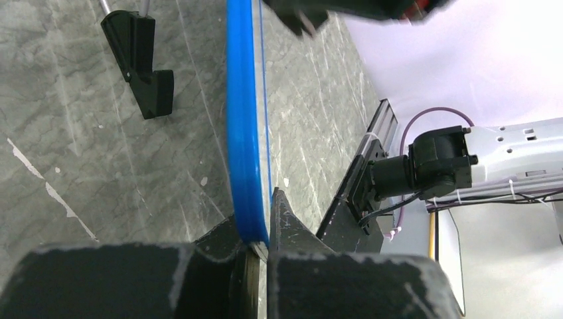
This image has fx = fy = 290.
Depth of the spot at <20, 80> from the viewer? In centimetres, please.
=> 15.4 cm
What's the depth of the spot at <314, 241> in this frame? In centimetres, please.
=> 8.2 cm
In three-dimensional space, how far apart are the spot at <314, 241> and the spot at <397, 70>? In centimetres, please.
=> 64.8 cm
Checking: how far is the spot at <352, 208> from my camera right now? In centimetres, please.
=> 40.4 cm
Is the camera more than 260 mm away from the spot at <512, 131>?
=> yes
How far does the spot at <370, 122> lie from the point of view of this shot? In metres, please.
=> 0.564 m
